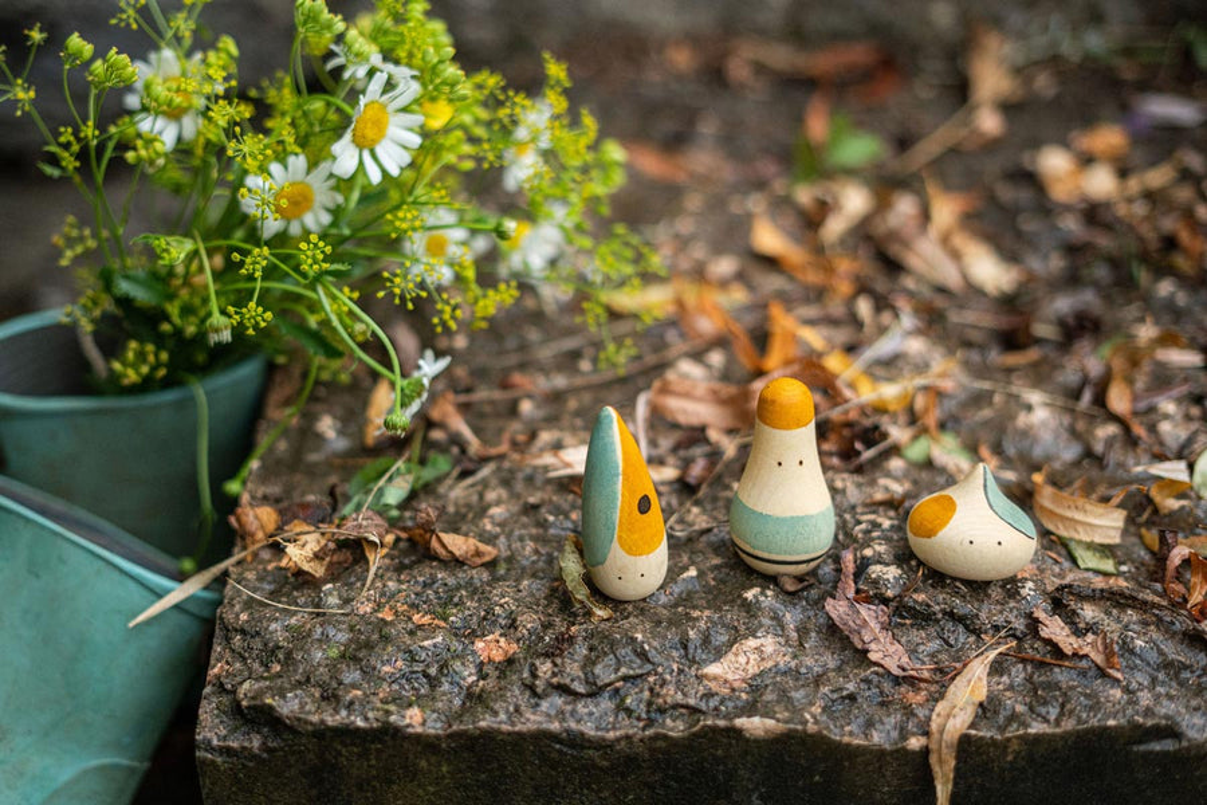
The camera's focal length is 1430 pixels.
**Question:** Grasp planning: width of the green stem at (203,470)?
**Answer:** 0.004 meters

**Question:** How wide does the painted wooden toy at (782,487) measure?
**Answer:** 0.026 meters

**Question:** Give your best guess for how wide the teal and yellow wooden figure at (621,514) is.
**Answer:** 0.022 meters

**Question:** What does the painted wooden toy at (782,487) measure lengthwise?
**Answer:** 0.057 meters

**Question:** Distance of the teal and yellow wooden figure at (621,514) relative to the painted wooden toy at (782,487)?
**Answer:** 0.048 meters

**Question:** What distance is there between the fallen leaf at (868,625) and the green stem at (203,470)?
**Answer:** 0.233 meters

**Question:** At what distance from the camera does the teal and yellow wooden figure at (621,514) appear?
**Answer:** 0.400 meters

